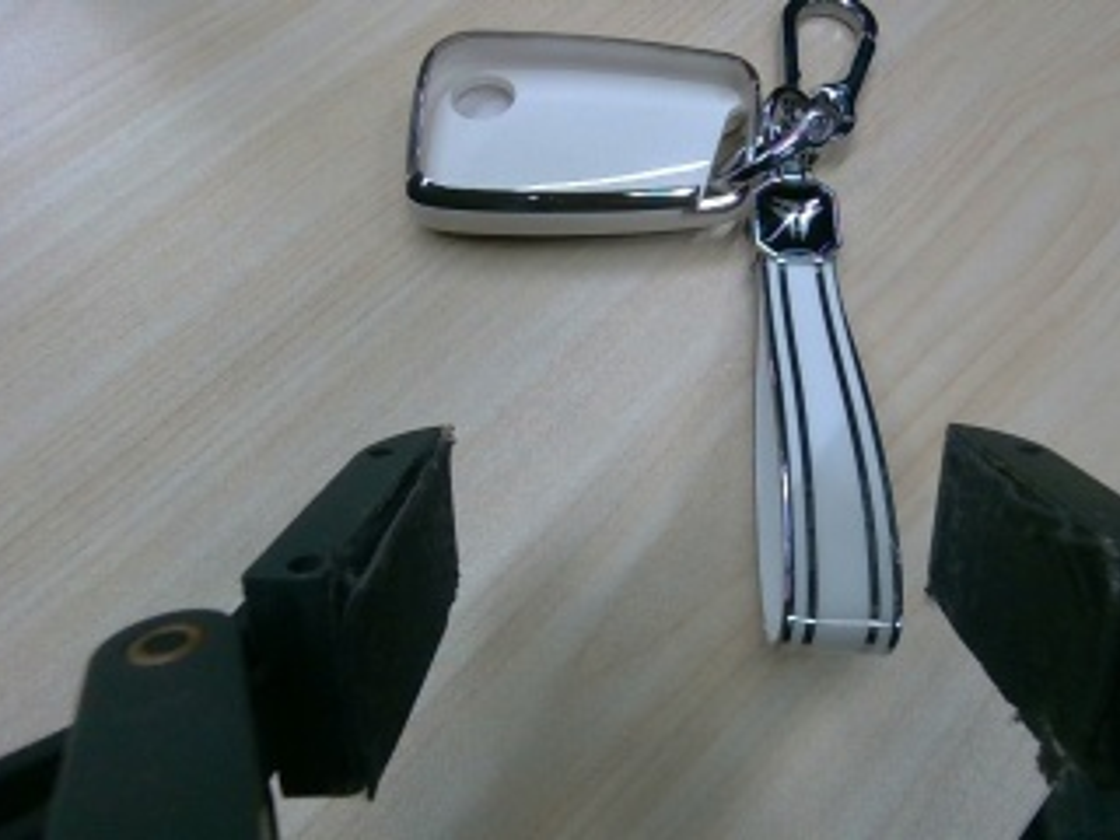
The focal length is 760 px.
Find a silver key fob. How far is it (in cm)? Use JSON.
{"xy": [579, 131], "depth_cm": 14.5}
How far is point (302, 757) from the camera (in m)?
0.07
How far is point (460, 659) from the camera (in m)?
0.12
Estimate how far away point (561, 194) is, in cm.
14.1
